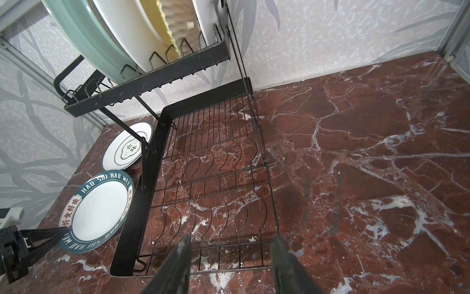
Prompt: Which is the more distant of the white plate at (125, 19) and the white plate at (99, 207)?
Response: white plate at (99, 207)

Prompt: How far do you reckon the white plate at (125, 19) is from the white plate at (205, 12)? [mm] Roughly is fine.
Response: 92

